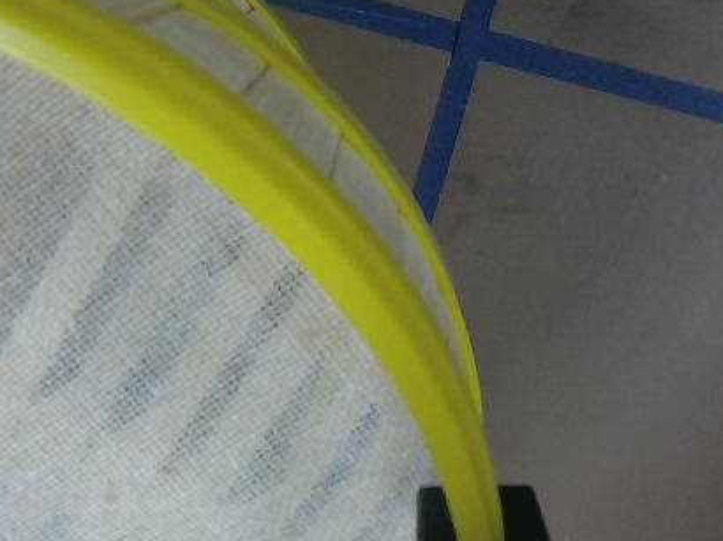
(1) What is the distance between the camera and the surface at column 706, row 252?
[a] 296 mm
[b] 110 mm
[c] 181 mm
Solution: [a]
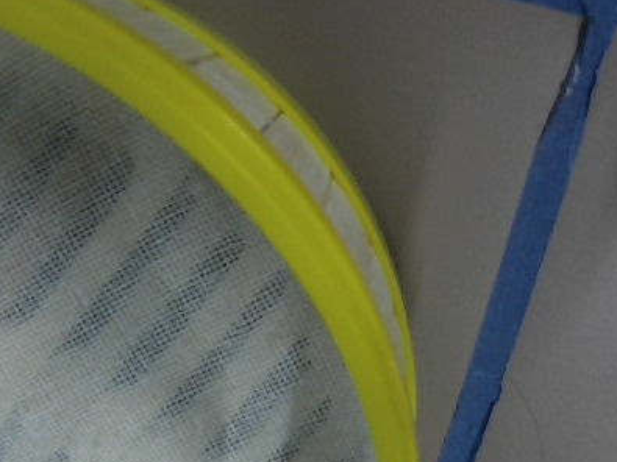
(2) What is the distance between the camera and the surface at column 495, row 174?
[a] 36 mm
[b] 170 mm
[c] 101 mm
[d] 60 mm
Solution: [b]
